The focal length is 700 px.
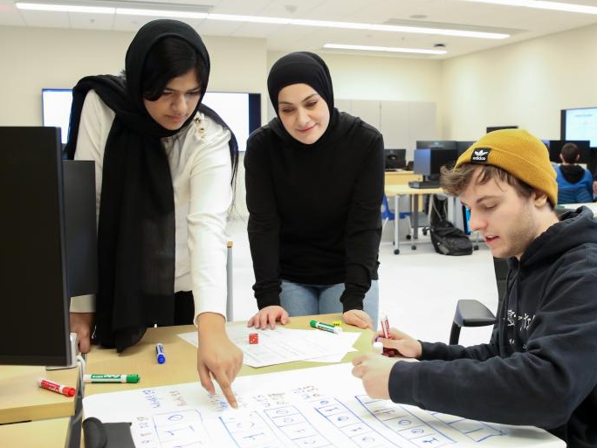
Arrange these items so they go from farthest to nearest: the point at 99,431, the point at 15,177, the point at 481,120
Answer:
the point at 481,120
the point at 99,431
the point at 15,177

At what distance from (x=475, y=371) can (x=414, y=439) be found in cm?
14

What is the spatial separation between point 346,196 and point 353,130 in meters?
0.20

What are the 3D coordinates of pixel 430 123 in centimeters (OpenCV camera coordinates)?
(271, -205, 1407)

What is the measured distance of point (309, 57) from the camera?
6.57ft

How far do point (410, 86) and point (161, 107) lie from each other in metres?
13.2

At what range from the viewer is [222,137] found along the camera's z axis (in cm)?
170

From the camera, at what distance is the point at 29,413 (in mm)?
1030

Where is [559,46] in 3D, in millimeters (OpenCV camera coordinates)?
(4078, -2775, 10564)

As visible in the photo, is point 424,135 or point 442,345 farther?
point 424,135

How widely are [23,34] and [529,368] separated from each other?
11249 millimetres

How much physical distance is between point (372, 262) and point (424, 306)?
10.7ft

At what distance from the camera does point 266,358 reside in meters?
1.52

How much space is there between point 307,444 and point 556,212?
0.67m

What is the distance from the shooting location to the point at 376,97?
13.9 metres

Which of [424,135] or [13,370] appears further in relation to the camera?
[424,135]

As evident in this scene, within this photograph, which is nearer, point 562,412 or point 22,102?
point 562,412

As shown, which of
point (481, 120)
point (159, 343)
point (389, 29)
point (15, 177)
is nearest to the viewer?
point (15, 177)

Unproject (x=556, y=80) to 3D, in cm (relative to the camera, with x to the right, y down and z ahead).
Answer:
(406, -226, 1065)

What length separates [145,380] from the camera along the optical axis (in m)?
1.41

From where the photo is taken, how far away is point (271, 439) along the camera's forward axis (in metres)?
1.06

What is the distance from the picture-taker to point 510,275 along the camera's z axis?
139 centimetres

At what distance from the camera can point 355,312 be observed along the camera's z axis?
183 cm
